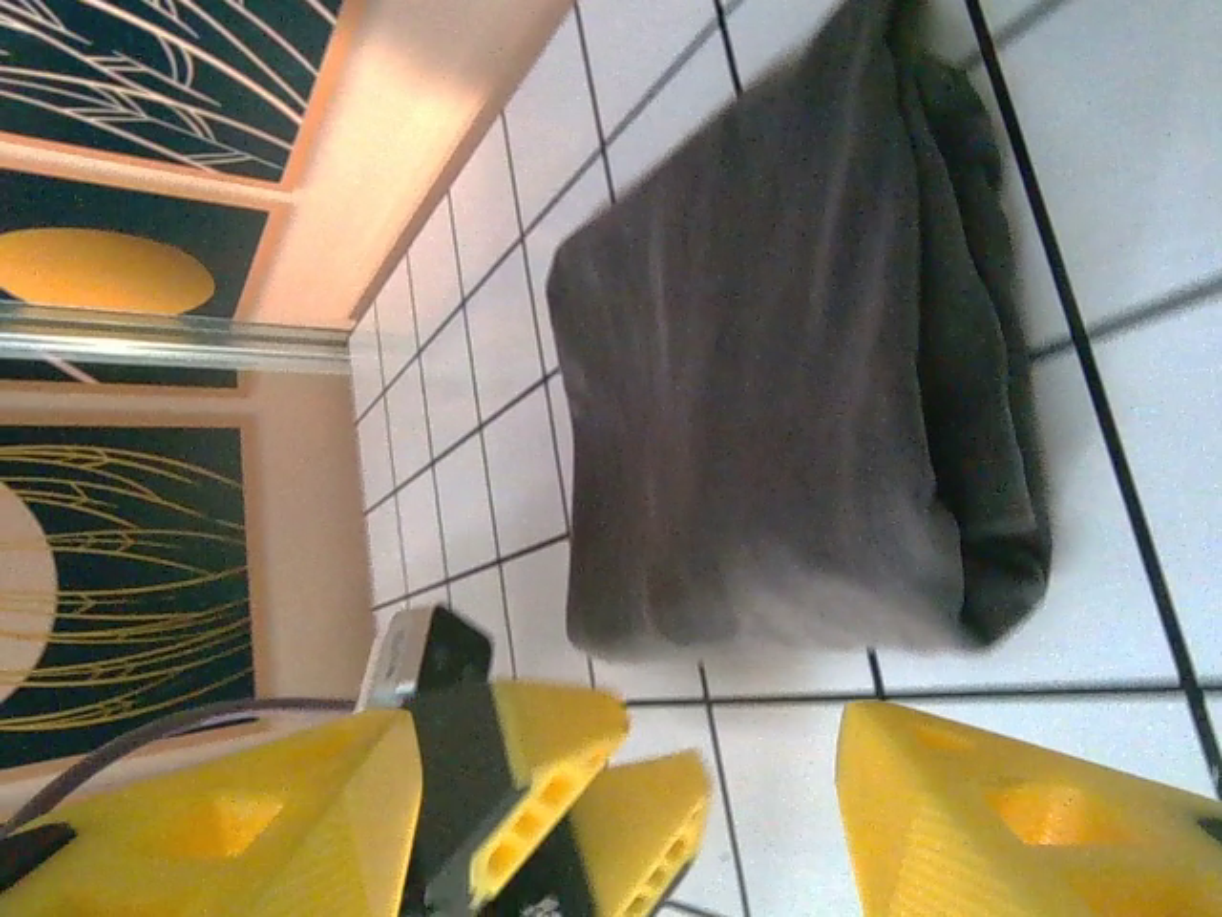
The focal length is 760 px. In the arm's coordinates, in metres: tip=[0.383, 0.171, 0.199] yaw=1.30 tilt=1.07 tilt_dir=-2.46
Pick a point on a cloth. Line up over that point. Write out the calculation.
Cloth: pixel (791, 348)
Going straight down, the gripper lands at: (1212, 614)
Error right in the image ≈ -0.094 m
Error up in the image ≈ 0.083 m
Image right, in the arm's axes = (cos(yaw), sin(yaw)) = (cos(1.30), sin(1.30)) = (0.267, 0.964)
Image up, in the arm's axes = (-sin(yaw), cos(yaw)) = (-0.964, 0.267)
Move = error right · image right + error up · image up = -0.094 · (0.267, 0.964) + 0.083 · (-0.964, 0.267) = (-0.105, -0.068) m
Target = tip + move = (0.383, 0.171) + (-0.105, -0.068) = (0.278, 0.103) m
Distance to move = √((-0.105)² + (-0.068)²) = 0.125 m
Lined up before moving (within 0.02 m)? 0.125 ≥ 0.02, so no
